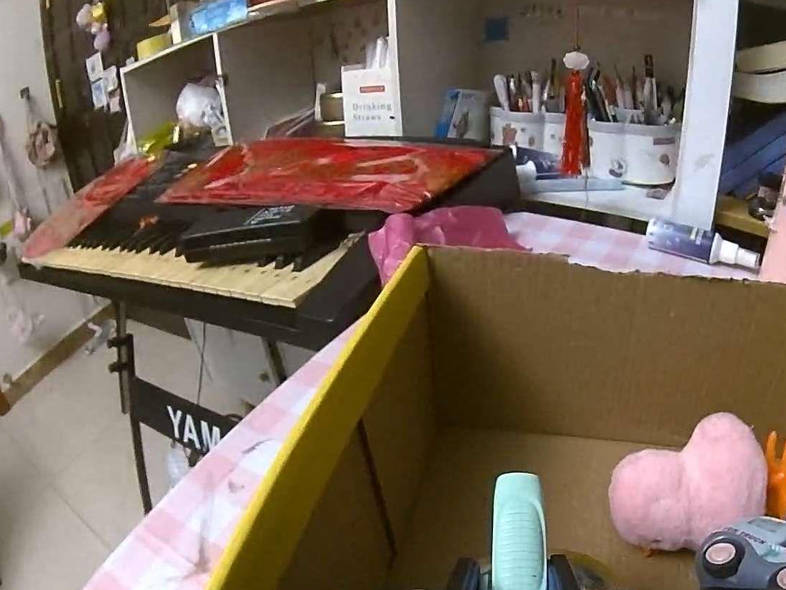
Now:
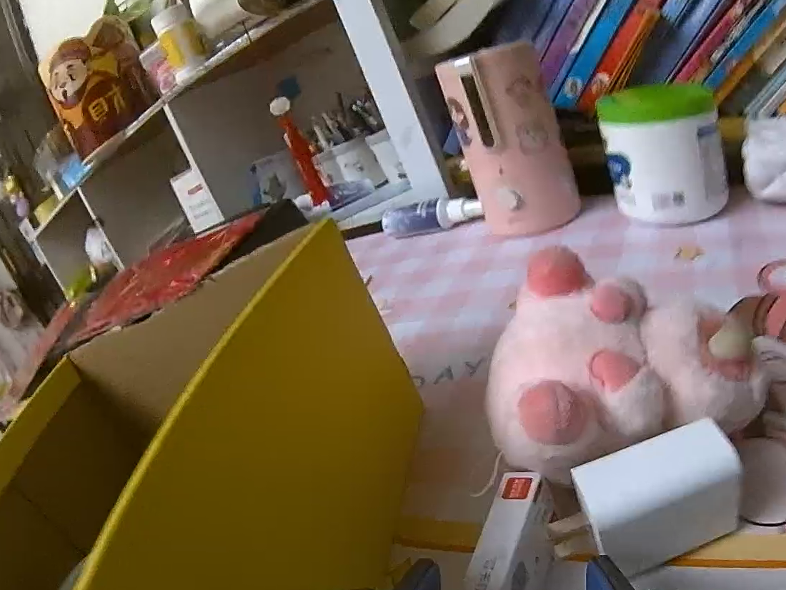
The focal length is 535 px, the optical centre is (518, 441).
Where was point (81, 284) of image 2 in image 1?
[160, 141]
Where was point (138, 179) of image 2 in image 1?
[277, 52]
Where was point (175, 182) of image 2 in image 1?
[348, 71]
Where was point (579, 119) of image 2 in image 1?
out of view
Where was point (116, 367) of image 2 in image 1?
[511, 298]
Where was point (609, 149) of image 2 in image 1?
out of view
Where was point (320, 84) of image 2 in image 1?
[534, 40]
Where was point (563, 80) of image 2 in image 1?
out of view
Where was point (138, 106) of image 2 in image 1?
out of view
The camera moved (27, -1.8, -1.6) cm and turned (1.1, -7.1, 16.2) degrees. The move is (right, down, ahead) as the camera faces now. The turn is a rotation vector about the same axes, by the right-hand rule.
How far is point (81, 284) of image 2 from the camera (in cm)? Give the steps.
In image 1: (160, 141)
Lens distortion: too large to triangulate
Depth ≈ 94.9 cm
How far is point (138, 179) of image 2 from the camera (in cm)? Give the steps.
In image 1: (277, 52)
Lens distortion: too large to triangulate
Depth ≈ 82.6 cm
